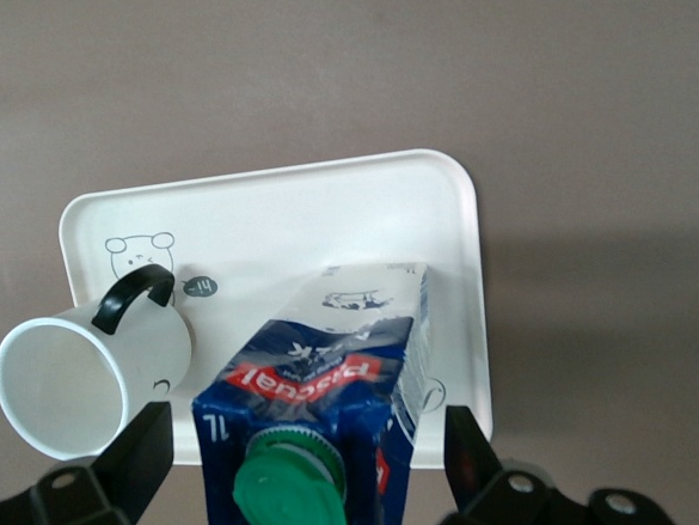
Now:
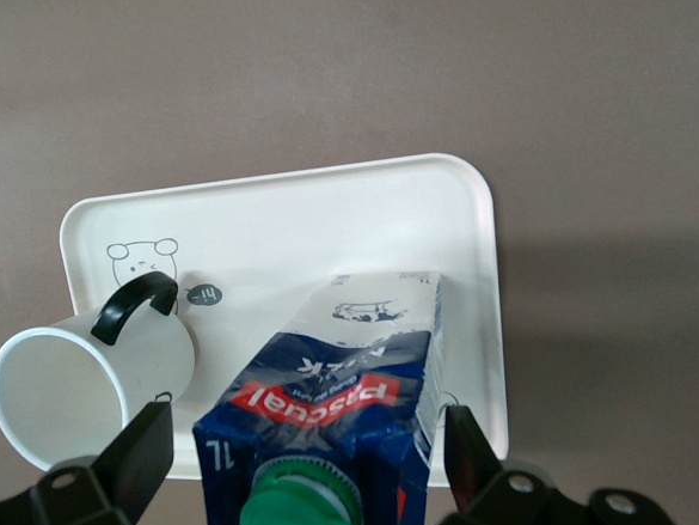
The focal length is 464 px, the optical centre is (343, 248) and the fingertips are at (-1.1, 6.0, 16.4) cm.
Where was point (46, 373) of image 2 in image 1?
[48, 362]
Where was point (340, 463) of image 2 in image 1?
[325, 432]
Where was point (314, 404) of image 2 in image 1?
[303, 383]
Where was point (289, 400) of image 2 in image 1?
[280, 379]
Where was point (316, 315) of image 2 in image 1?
[306, 303]
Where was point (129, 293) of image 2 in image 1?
[128, 285]
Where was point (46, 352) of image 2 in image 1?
[47, 341]
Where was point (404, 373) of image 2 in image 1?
[386, 354]
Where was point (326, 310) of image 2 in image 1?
[317, 299]
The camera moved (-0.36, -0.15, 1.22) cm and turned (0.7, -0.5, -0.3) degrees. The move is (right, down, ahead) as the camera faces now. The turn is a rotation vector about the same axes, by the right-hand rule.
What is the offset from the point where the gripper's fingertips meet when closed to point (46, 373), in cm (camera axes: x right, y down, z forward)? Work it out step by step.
Match in image 1: (48, 362)
Lens distortion: small
Without the rotation = (48, 362) rotated by (-0.7, 0.5, 0.3) degrees = (52, 366)
Shift in y = 366 − 373 = -7 px, too small to triangulate
Depth by eye ≈ 29.9 cm
Right of the camera ≈ -19.4 cm
Down from the camera ≈ 8.2 cm
From the fingertips = (right, down, depth) − fingertips = (-19.4, 8.2, 29.9) − (-1.1, 6.0, 16.4) = (-18.3, 2.2, 13.5) cm
Is that point where the fingertips would close? no
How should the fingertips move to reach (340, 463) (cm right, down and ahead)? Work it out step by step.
Match in image 1: (325, 432)
Lens distortion: small
Without the rotation = (325, 432) rotated by (-0.7, 0.5, 0.3) degrees = (328, 438)
Shift in y = 438 − 463 = -25 px
Pixels from centre = 438 − 248 = 190 px
Depth = (focal length × move down − pixels from centre × move ahead) ÷ shift = (464 × (-0.15) − 190 × 1.22) ÷ (-25) = (-69.6 − 231.8) ÷ (-25) = -301.4 ÷ (-25) = 12.1 cm
Right of the camera = (x − centre x) × depth ÷ focal length = (340 − 343) × 12.1 ÷ 464 = -0.1 cm
Down from the camera = (y − centre y) × depth ÷ focal length = (463 − 248) × 12.1 ÷ 464 = 5.6 cm
From the fingertips = (right, down, depth) − fingertips = (-0.1, 5.6, 12.1) − (-1.1, 6.0, 16.4) = (1.0, -0.4, -4.3) cm
Is that point where the fingertips would close? maybe
